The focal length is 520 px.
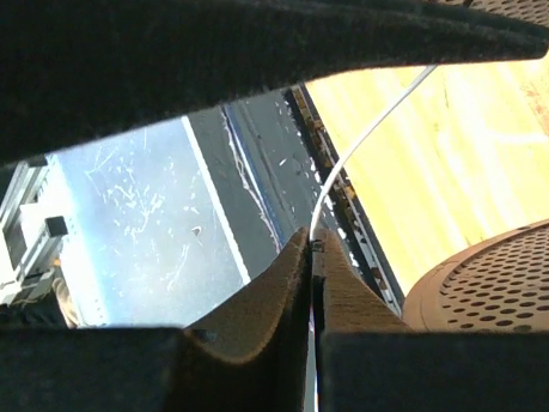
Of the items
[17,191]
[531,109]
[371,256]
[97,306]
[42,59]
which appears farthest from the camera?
[17,191]

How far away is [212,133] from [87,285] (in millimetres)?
408

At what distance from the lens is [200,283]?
0.498 metres

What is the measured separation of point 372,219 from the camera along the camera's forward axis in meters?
0.320

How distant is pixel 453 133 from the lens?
263 mm

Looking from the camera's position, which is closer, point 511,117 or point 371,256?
point 511,117

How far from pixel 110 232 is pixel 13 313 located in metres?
0.562

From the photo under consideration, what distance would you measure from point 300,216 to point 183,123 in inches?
6.38

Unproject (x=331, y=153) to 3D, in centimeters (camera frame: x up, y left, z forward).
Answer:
(3.5, -3.9, 34.2)

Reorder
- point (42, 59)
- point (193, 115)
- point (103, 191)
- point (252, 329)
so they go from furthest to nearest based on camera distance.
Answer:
point (103, 191) → point (193, 115) → point (252, 329) → point (42, 59)

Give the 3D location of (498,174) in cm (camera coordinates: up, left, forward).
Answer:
(1.6, -11.3, 24.7)

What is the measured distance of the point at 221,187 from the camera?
1.446 ft

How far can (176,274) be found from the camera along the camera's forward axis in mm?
533

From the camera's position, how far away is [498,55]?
2.70 inches

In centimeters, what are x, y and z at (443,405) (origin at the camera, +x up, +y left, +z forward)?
(-1.2, -1.0, 3.1)

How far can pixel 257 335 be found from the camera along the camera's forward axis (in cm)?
7.7

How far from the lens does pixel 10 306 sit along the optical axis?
41.54 inches

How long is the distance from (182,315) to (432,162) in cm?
34.3

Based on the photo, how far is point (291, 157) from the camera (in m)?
0.371

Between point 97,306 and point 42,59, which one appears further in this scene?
point 97,306

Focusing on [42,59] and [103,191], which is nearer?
[42,59]

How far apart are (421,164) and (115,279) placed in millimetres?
481

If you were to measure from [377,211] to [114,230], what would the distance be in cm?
41.2
